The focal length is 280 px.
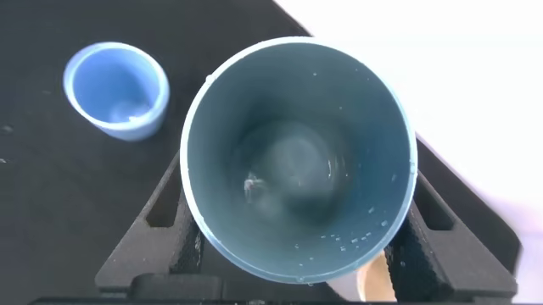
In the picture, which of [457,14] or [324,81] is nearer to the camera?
[324,81]

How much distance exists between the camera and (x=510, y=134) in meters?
0.42

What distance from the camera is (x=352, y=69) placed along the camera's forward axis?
83 millimetres

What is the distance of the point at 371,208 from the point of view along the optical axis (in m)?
0.09

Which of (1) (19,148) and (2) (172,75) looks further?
(2) (172,75)

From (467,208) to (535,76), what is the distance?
0.26 metres

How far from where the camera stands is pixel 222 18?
39.7cm

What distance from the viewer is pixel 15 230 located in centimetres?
27.6

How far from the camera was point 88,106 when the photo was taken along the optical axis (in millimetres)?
249

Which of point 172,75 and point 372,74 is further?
point 172,75

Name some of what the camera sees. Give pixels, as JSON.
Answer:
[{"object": "teal cup", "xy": [297, 161]}]

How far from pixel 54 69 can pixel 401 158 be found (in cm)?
38.0

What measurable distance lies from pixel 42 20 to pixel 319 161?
37.7 centimetres

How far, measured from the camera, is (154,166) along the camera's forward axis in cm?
33.0

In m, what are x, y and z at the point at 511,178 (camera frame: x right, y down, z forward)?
(0.427, 0.040, 0.481)

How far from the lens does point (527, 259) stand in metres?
0.54

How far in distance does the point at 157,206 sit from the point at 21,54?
350 mm

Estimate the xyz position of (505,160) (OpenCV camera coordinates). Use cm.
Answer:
(39.7, 0.8, 45.9)
